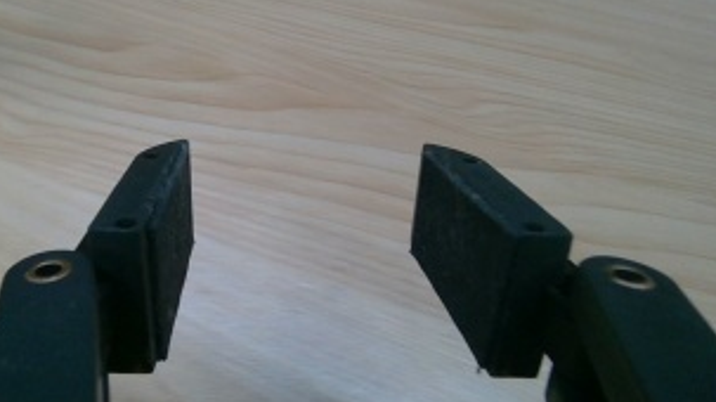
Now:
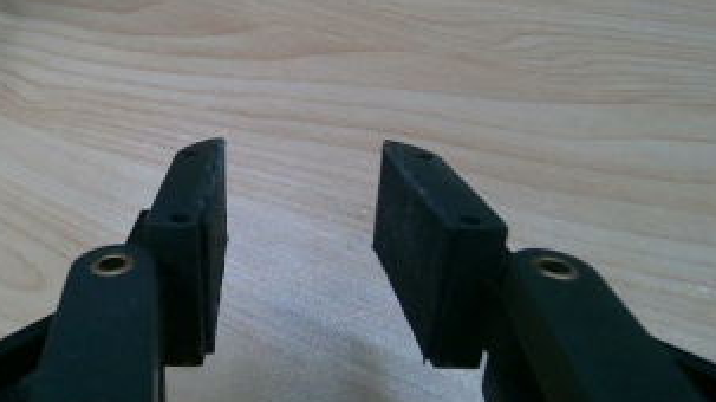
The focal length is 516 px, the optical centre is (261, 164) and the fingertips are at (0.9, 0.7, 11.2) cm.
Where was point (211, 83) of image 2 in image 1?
[195, 130]
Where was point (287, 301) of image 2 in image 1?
[272, 349]
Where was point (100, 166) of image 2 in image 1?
[82, 206]
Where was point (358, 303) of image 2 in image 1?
[339, 353]
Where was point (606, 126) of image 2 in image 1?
[556, 193]
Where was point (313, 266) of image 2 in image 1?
[295, 315]
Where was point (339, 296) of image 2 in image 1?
[321, 346]
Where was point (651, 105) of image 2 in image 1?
[594, 176]
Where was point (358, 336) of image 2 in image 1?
[338, 386]
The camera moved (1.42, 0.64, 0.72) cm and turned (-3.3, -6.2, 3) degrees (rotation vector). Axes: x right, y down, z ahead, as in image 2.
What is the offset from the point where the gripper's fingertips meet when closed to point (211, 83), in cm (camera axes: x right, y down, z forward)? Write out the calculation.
Same point in image 1: (195, 130)
Lens distortion: small
With the camera's turn undone = (195, 130) rotated by (3.3, 6.2, -3) degrees = (249, 102)
Parallax in x = 249 − 211 = 38 px
Pixels from centre = 249 − 261 = -12 px
Depth = (focal length × move right − pixels from centre × move ahead) / parallax = (516 × 1.42 − (-12) × 0.72) / 38 = (732.72 − (-8.64)) / 38 = 741.36 / 38 = 19.5 cm
Right of the camera = (x − centre x) × depth / focal length = (211 − 261) × 19.5 / 516 = -1.9 cm
Down from the camera = (y − centre y) × depth / focal length = (83 − 164) × 19.5 / 516 = -3.1 cm
Offset = (right, down, depth) − fingertips = (-1.9, -3.1, 19.5) − (0.9, 0.7, 11.2) = (-2.8, -3.8, 8.3) cm
Between the fingers? no
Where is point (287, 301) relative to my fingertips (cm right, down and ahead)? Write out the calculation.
Same point in image 1: (272, 349)
Lens distortion: small
With the camera's turn undone = (272, 349) rotated by (3.3, 6.2, -3) degrees = (336, 315)
Parallax in x = 336 − 287 = 49 px
Pixels from centre = 336 − 261 = 75 px
Depth = (focal length × move right − pixels from centre × move ahead) / parallax = (516 × 1.42 − 75 × 0.72) / 49 = (732.72 − 54) / 49 = 678.72 / 49 = 13.9 cm
Right of the camera = (x − centre x) × depth / focal length = (287 − 261) × 13.9 / 516 = 0.7 cm
Down from the camera = (y − centre y) × depth / focal length = (301 − 164) × 13.9 / 516 = 3.7 cm
Offset = (right, down, depth) − fingertips = (0.7, 3.7, 13.9) − (0.9, 0.7, 11.2) = (-0.2, 3.0, 2.7) cm
Between the fingers? no
